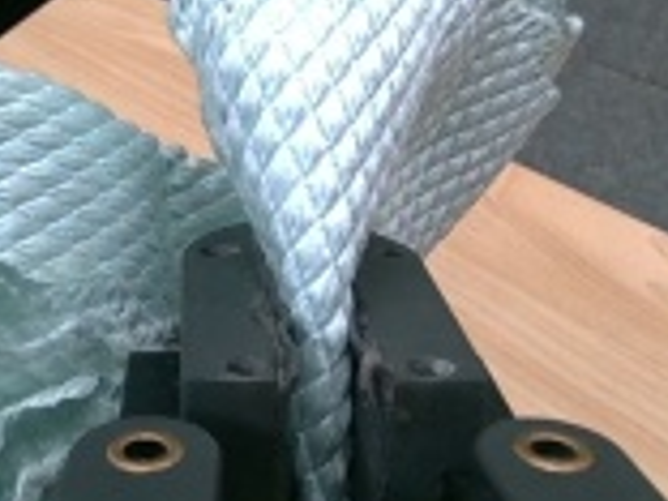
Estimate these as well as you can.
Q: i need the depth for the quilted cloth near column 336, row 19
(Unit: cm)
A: ~9.6 centimeters.
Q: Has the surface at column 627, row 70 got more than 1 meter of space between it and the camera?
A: Yes.
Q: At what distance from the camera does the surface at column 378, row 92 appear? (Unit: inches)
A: ~3.8 inches.
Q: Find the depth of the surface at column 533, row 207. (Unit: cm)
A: ~43.0 centimeters.
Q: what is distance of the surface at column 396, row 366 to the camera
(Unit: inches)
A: ~3.1 inches.
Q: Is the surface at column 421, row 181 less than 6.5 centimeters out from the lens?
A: No.
